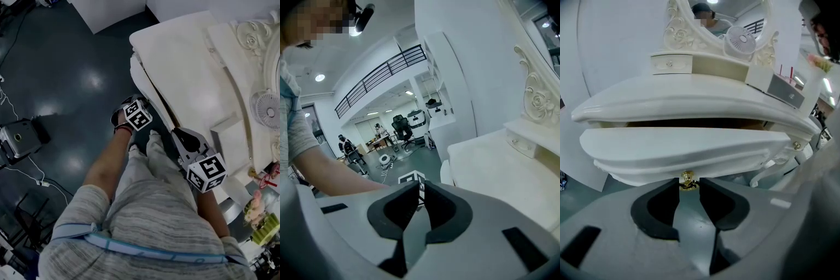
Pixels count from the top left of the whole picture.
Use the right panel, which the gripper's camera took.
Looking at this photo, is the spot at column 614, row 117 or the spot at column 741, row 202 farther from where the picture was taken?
The spot at column 614, row 117
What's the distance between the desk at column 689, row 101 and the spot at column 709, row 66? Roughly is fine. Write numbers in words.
Three hundred fifty-nine millimetres
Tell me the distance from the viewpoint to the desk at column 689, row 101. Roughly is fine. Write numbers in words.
Ninety-five millimetres
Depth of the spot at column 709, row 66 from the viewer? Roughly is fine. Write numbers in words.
Three hundred millimetres
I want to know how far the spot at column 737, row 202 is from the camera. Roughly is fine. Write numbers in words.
Forty-nine millimetres
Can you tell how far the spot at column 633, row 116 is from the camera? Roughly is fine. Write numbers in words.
Eighty-two millimetres
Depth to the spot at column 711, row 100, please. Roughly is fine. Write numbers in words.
One hundred three millimetres
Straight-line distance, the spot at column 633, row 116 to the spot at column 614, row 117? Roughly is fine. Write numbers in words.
Thirty-one millimetres
